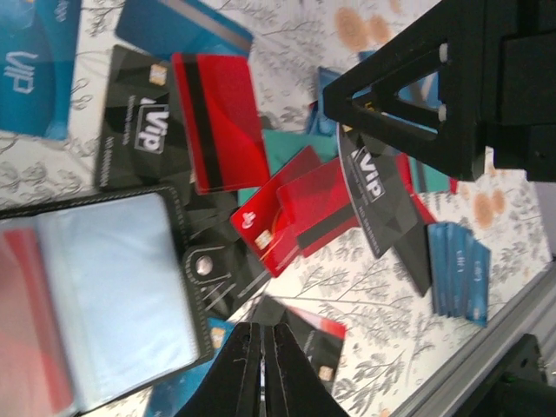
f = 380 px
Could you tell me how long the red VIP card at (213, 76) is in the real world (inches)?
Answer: 3.5
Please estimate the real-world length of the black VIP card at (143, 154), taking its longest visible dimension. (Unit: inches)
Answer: 3.0
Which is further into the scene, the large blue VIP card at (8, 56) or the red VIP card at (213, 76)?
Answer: red VIP card
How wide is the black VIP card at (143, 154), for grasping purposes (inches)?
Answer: 1.8
